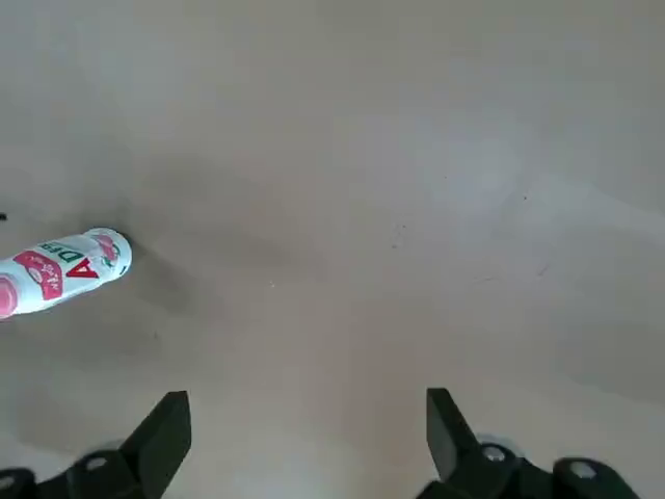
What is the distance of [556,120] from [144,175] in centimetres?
50.2

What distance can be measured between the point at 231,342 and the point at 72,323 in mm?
213

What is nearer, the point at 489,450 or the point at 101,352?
the point at 489,450

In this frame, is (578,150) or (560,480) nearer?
(560,480)

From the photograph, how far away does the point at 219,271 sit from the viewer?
517 millimetres

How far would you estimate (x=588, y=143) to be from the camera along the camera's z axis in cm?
48.3

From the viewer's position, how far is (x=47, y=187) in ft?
1.617

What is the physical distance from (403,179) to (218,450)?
1.498ft

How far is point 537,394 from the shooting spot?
1.818 feet

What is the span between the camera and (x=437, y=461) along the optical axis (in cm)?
12.2

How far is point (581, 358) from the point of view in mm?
543

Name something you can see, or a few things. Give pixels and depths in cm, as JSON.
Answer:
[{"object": "bottle", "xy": [65, 270], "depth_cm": 38.6}]

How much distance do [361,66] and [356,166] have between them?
0.115m

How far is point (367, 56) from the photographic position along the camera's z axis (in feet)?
1.521

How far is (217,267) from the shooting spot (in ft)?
1.691

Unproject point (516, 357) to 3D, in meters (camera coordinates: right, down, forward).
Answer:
(0.248, 0.143, 0.542)

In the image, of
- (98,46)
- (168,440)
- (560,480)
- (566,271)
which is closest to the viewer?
(560,480)

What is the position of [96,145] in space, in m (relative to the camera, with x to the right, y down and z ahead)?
(-0.287, -0.128, 0.482)
